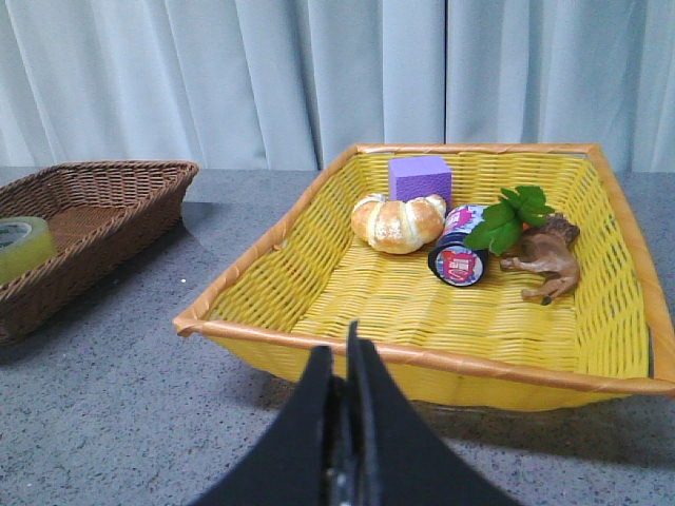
is the bread roll seen at <397, 227> thinner than 0.03 m across
Return JSON. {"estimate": false}
Can you measure the purple block seen at <418, 176> to the bread roll seen at <397, 227> in metres? Return JSON. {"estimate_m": 0.070}
Need to know how long the bread roll seen at <397, 227> is before moving on. Answer in metres. Return JSON. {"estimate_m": 0.093}
The yellow basket seen at <475, 345> and the brown wicker basket seen at <103, 210>: which of them is farther from the lens? Return JSON. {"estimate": "brown wicker basket"}
